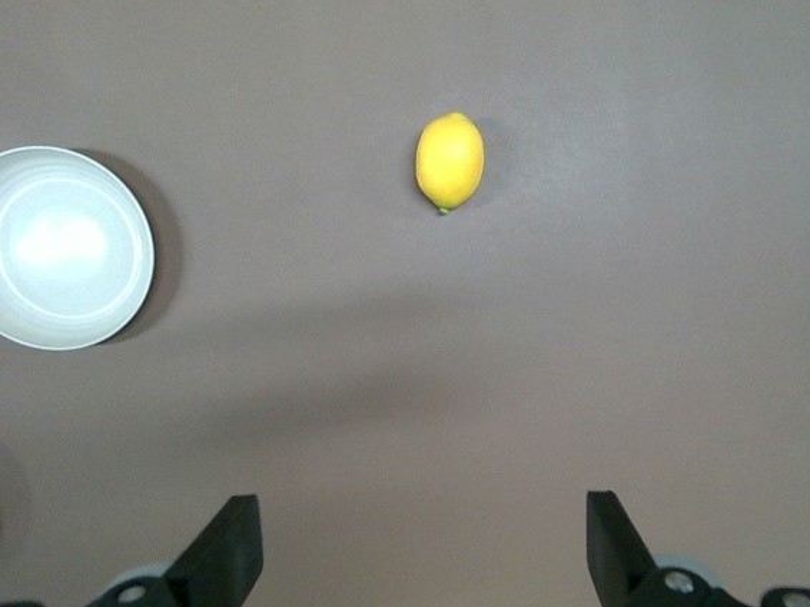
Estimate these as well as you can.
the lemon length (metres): 0.087
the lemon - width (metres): 0.061
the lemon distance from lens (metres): 0.497
